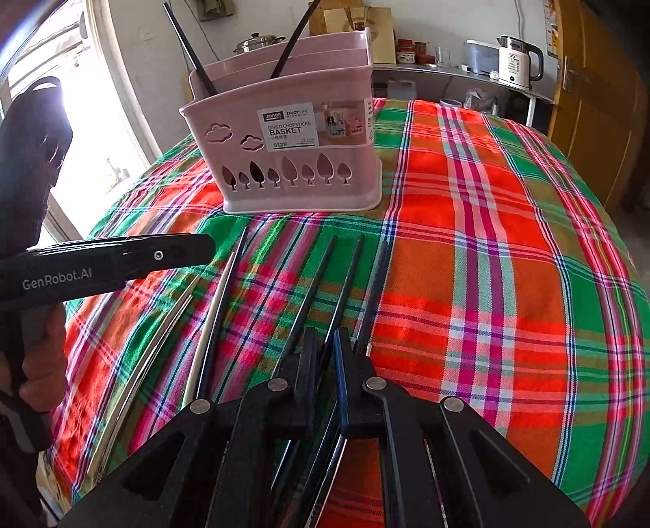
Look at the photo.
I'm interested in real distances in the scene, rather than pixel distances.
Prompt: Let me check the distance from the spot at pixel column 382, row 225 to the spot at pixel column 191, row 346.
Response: 15.4 centimeters

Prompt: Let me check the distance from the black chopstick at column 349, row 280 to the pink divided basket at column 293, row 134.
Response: 10.5 centimeters

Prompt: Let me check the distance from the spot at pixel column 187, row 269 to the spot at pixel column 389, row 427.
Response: 18.3 centimeters

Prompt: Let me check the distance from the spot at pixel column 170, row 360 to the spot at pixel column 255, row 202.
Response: 14.5 centimeters

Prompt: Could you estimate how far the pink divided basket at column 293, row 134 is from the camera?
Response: 15.1 centimeters

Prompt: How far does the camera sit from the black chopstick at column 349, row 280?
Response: 15.1 centimeters

